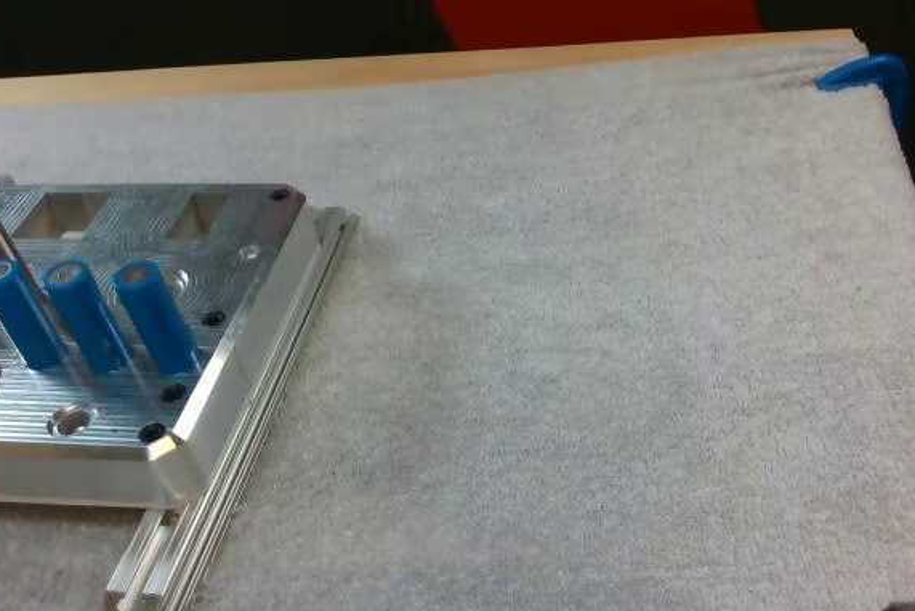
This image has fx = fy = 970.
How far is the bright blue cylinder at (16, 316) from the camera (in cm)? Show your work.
Real size: about 1.7 cm
Edge pixels: (3, 325), (40, 303)
Size in the image = sqrt((40 - 3)^2 + (325 - 303)^2) = 43 px
Depth = focal length * real size / size in the image = 970 * 1.7 / 43 = 38.3 cm
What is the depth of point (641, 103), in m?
0.621
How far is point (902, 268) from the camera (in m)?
0.484
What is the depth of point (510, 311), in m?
0.494
